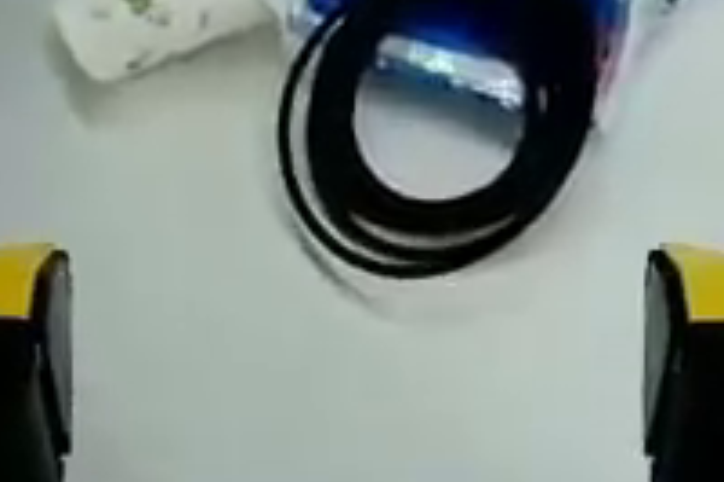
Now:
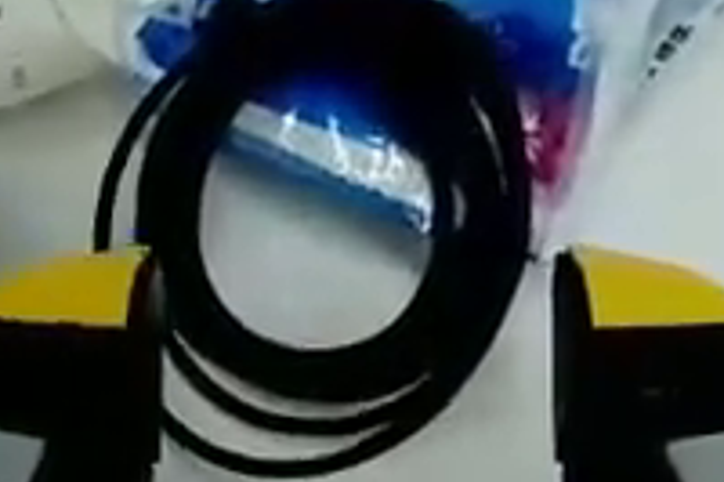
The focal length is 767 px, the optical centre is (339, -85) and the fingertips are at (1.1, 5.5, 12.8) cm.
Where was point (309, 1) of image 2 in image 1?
out of view
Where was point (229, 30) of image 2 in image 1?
out of view
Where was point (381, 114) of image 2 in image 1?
[487, 37]
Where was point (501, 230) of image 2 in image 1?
[572, 112]
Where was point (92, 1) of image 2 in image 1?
out of view
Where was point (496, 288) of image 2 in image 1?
[567, 150]
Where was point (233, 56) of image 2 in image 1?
out of view
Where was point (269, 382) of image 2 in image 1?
[402, 223]
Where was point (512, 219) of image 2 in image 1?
[581, 103]
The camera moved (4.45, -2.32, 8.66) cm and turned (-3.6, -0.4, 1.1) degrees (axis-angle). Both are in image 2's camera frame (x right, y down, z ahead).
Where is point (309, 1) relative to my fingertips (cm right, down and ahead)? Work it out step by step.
In image 1: out of view, so can't triangulate
Depth: about 19.0 cm
Right of the camera = (x - centre x) * depth / focal length = (309 - 339) * 19.0 / 767 = -0.7 cm
Down from the camera = (y - centre y) * depth / focal length = (1 - (-85)) * 19.0 / 767 = 2.1 cm
From the fingertips = (right, down, depth) - fingertips = (-0.7, 2.1, 19.0) - (1.1, 5.5, 12.8) = (-1.8, -3.4, 6.2) cm
Between the fingers? no
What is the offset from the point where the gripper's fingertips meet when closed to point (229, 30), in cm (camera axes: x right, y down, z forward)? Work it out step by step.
In image 1: out of view, so can't triangulate
Depth: about 19.5 cm
Right of the camera = (x - centre x) * depth / focal length = (229 - 339) * 19.5 / 767 = -2.8 cm
Down from the camera = (y - centre y) * depth / focal length = (30 - (-85)) * 19.5 / 767 = 2.9 cm
From the fingertips = (right, down, depth) - fingertips = (-2.8, 2.9, 19.5) - (1.1, 5.5, 12.8) = (-3.9, -2.6, 6.7) cm
Between the fingers? no
